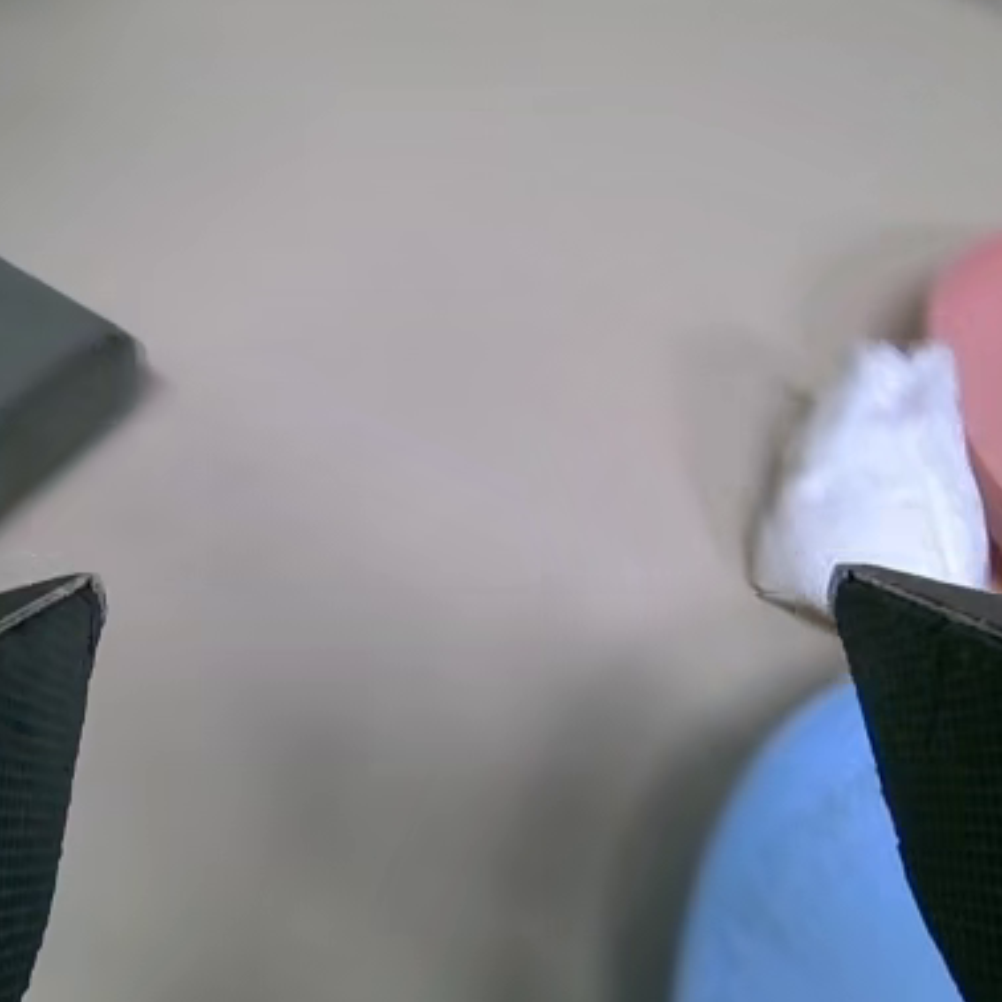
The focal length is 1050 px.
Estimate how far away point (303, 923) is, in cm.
17.4
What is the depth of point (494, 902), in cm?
18.5
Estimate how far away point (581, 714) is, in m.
0.212
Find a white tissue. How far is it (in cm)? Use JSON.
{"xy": [881, 486], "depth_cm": 23.3}
